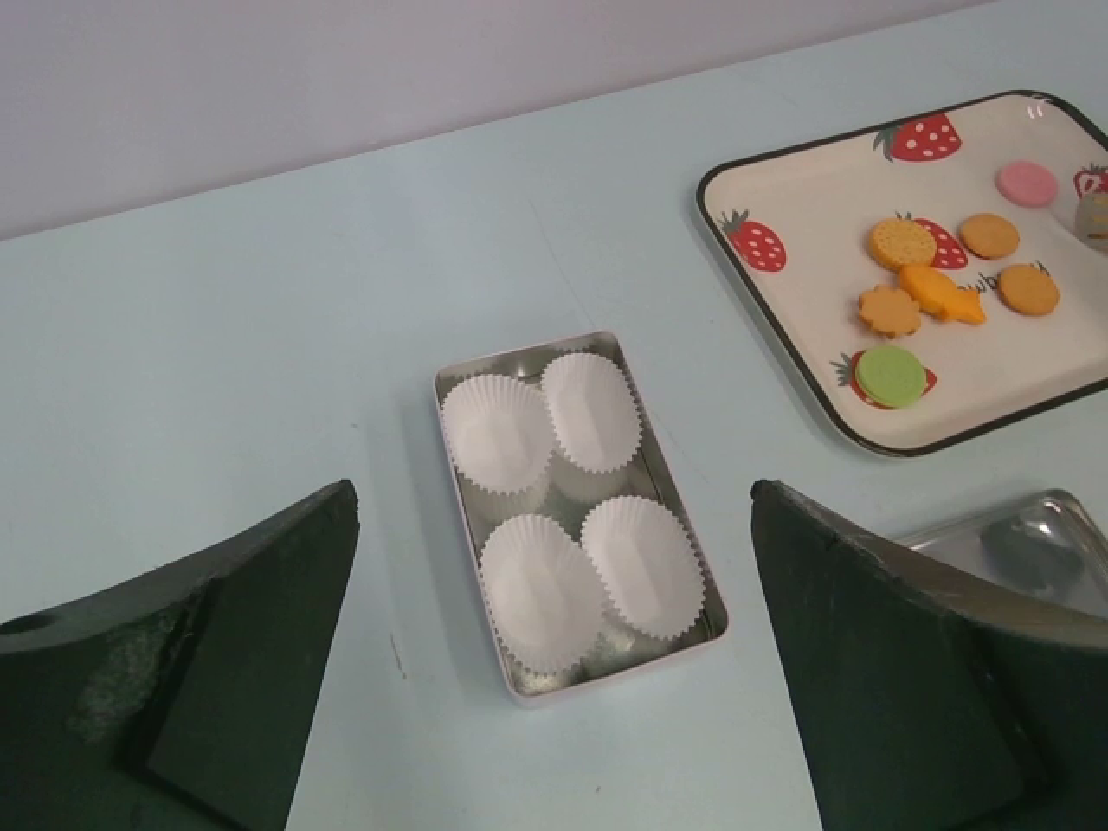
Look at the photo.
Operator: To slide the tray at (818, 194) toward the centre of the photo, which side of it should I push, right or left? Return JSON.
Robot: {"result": "right"}
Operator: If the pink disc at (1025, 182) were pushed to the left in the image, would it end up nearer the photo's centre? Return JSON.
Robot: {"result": "yes"}
